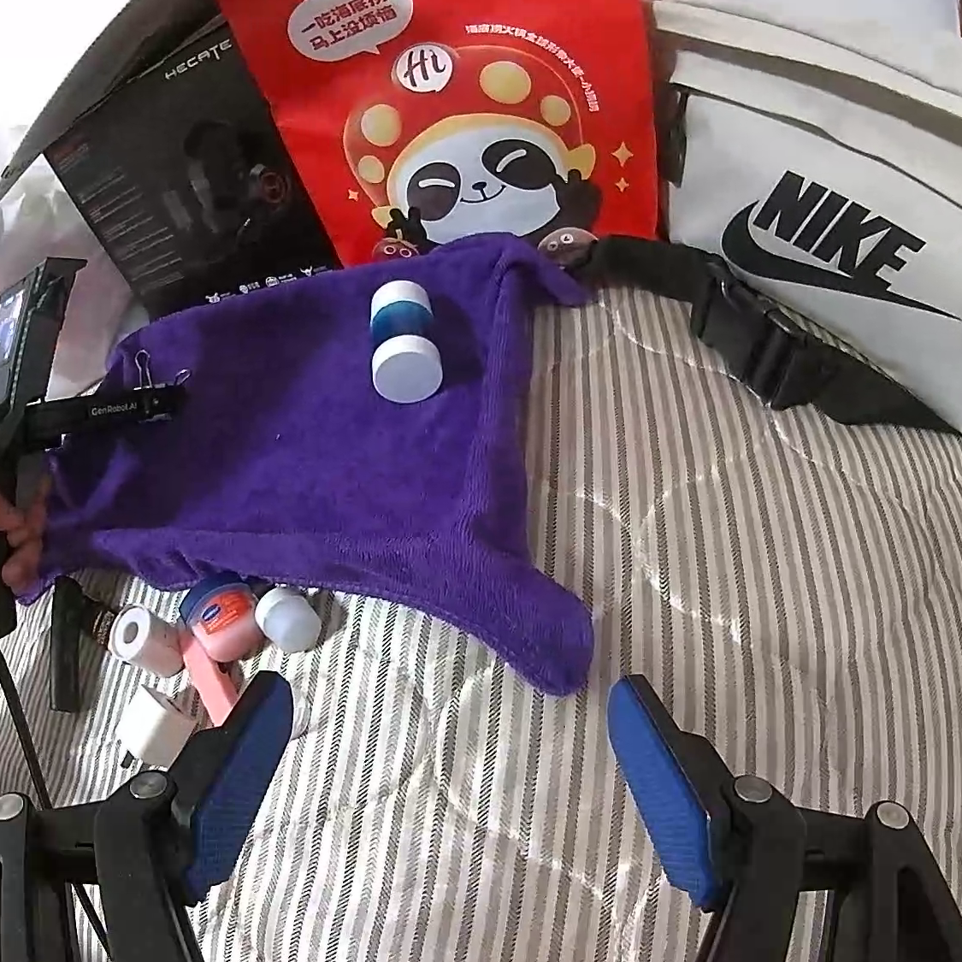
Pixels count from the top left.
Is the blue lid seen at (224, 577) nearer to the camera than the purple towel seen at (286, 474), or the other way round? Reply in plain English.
Between the purple towel seen at (286, 474) and the blue lid seen at (224, 577), the one more in the foreground is the blue lid.
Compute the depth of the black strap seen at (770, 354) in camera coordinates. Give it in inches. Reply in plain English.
The black strap seen at (770, 354) has a depth from the camera of 8.1 inches.
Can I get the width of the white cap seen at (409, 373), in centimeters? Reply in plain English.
Side to side, the width of the white cap seen at (409, 373) is about 3.5 centimeters.
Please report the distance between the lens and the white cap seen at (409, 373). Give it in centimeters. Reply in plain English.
The white cap seen at (409, 373) has a depth from the camera of 25.6 centimeters.
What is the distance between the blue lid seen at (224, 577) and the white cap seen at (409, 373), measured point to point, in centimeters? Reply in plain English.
Measured point to point, the blue lid seen at (224, 577) and the white cap seen at (409, 373) are 13.5 centimeters apart.
